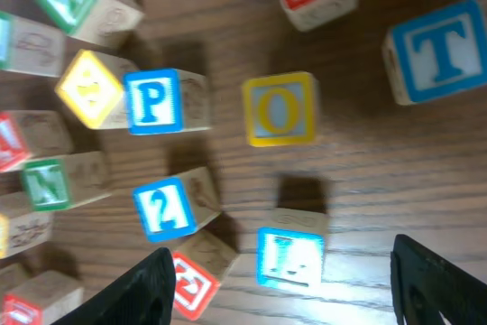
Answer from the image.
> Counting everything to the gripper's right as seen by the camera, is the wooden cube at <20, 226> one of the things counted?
No.
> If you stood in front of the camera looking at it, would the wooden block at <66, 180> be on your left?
No.
